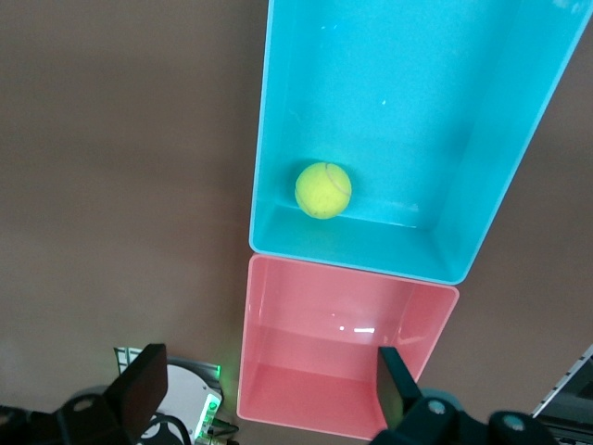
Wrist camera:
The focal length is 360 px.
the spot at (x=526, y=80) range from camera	0.321 m
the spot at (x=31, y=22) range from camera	0.393 m
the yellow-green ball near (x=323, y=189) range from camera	0.394 m
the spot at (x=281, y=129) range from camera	0.418 m
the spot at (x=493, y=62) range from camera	0.368 m
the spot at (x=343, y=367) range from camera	0.621 m
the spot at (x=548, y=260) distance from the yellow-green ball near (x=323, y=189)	0.333 m
